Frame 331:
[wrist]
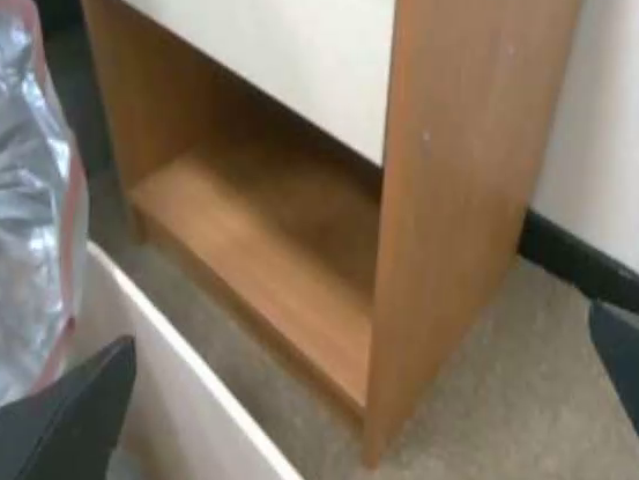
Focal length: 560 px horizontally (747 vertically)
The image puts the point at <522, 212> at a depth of 0.69 m.
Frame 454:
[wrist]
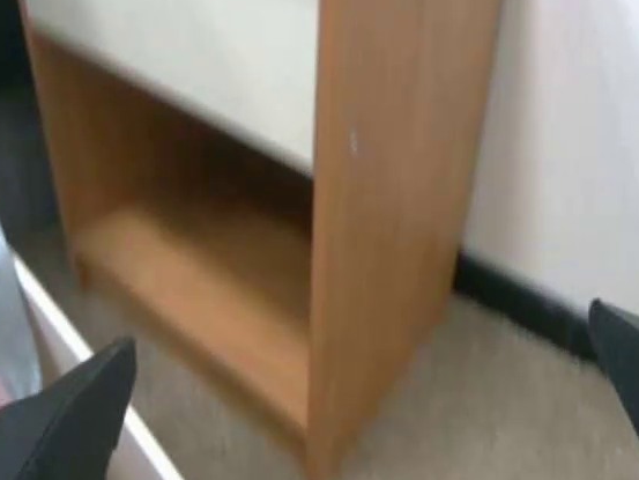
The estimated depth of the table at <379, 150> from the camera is 0.47 m.
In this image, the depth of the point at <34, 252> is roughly 0.79 m.
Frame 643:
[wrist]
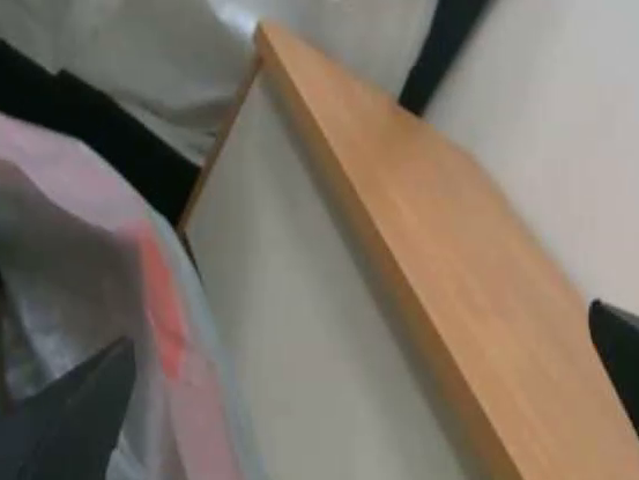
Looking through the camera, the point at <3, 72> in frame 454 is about 0.69 m away.
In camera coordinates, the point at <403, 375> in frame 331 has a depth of 0.54 m.
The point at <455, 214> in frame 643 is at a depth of 0.46 m.
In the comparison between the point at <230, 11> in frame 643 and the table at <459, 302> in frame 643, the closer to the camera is the table at <459, 302> in frame 643.
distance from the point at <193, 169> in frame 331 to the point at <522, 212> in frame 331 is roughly 0.42 m
